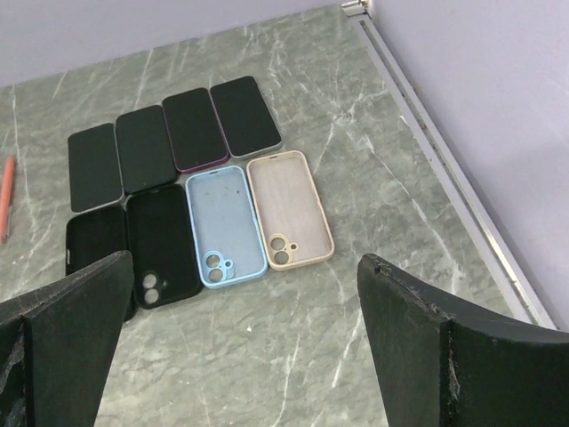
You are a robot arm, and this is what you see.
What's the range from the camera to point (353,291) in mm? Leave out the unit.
414
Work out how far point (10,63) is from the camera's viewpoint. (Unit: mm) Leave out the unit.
589
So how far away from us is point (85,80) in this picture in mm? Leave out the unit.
607
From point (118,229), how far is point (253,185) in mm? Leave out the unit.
175
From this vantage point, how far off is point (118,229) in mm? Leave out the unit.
462
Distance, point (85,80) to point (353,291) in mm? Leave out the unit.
535
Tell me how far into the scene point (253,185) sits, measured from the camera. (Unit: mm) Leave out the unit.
482
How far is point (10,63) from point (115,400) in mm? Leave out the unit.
554
